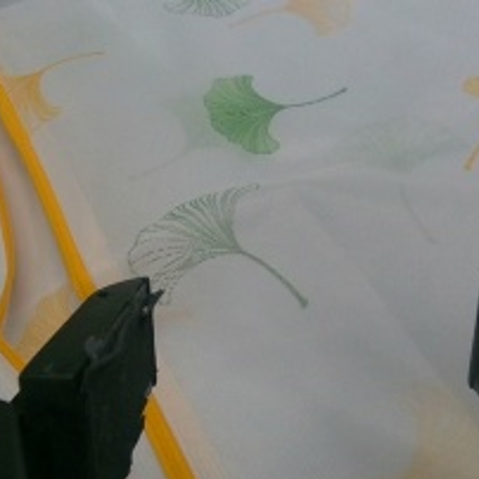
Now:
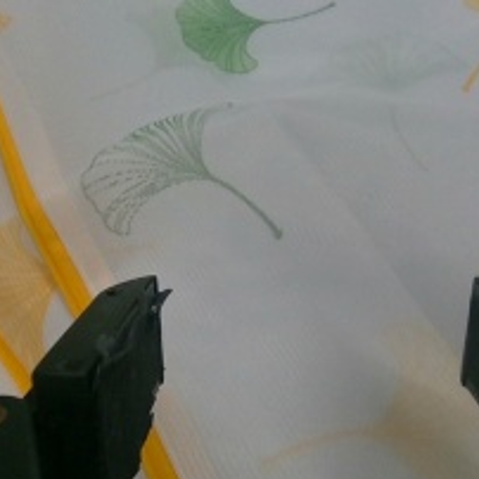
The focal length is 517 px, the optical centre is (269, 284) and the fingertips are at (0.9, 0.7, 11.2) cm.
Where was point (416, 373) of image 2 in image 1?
[433, 431]
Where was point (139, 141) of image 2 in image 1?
[177, 220]
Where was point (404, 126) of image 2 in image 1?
[414, 203]
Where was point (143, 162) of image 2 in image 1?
[181, 239]
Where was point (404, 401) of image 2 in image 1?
[424, 457]
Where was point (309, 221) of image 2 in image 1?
[331, 291]
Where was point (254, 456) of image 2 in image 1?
out of view
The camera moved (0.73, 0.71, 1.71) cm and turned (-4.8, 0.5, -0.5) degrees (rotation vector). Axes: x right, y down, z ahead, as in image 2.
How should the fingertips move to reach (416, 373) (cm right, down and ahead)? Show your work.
Match in image 1: (433, 431)
Lens distortion: small, but the parallax is too slight for a reliable depth
Depth ≈ 13.6 cm
Right of the camera = (x - centre x) * depth / focal length = (416 - 269) * 13.6 / 517 = 3.9 cm
Down from the camera = (y - centre y) * depth / focal length = (373 - 284) * 13.6 / 517 = 2.3 cm
From the fingertips = (right, down, depth) - fingertips = (3.9, 2.3, 13.6) - (0.9, 0.7, 11.2) = (3.0, 1.6, 2.4) cm
Between the fingers? no
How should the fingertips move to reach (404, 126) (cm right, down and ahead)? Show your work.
Match in image 1: (414, 203)
Lens distortion: small
Corrected for the turn = (414, 203) rotated by (4.8, -0.5, 0.5) degrees = (412, 159)
Parallax in y = 159 - 126 = 33 px
Pixels from centre = 159 - 284 = -125 px
Depth = (focal length * move down - pixels from centre * move ahead) / parallax = (517 * 0.71 - (-125) * 1.71) / 33 = (367.07 - (-213.75)) / 33 = 580.82 / 33 = 17.6 cm
Right of the camera = (x - centre x) * depth / focal length = (404 - 269) * 17.6 / 517 = 4.6 cm
Down from the camera = (y - centre y) * depth / focal length = (126 - 284) * 17.6 / 517 = -5.4 cm
From the fingertips = (right, down, depth) - fingertips = (4.6, -5.4, 17.6) - (0.9, 0.7, 11.2) = (3.7, -6.1, 6.4) cm
Between the fingers? no
